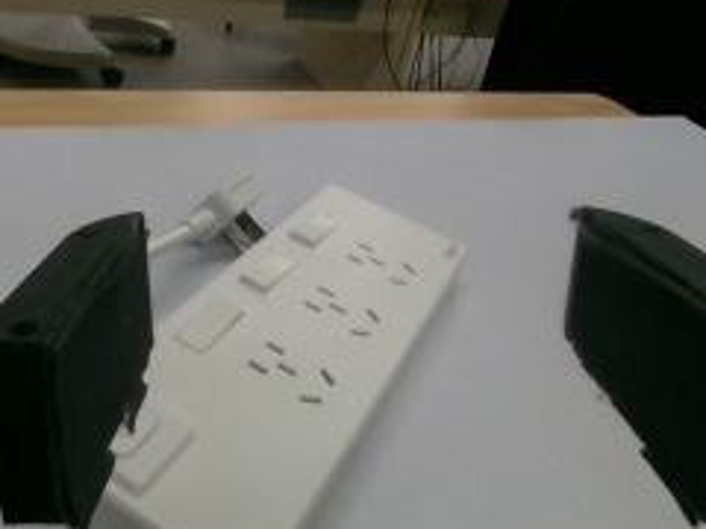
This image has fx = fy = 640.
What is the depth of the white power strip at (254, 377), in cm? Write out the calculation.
Real size ≈ 8.5 cm
Edges: (162, 321), (355, 439)
Apparent size = √((355 - 162)² + (439 - 321)²) = 226 px
Distance = focal length × real size / apparent size = 640 × 8.5 / 226 = 24.1 cm
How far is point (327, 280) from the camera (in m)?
0.29
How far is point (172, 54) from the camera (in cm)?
215.6
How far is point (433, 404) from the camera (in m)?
0.28
